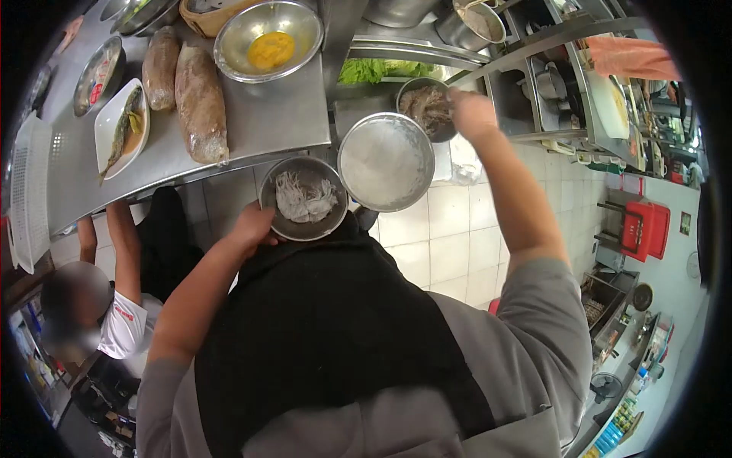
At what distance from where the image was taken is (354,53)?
32.2 centimetres

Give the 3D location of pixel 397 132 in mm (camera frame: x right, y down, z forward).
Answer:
(93, -243, 517)

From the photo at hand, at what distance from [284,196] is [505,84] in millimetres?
1434

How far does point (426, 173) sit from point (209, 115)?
41.8 cm

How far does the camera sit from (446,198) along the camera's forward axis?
128.3cm

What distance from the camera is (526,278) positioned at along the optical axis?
223 millimetres

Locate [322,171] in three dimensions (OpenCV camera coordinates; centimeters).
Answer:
(-7.8, -13.7, 49.3)

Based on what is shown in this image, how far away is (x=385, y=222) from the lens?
1.22 meters

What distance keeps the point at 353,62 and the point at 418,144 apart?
9.24 inches

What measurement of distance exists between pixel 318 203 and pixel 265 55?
11.89 inches

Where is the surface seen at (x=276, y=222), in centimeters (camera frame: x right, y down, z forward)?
(-17.2, -2.5, 47.6)

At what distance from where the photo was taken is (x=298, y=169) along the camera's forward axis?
47.9 cm

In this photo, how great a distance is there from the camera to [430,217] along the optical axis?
1.27m

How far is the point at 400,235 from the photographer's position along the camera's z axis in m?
1.27

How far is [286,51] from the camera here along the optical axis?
0.27 m

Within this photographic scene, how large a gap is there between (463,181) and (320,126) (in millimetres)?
717

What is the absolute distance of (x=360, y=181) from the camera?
55.5 centimetres

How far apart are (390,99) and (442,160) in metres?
0.21
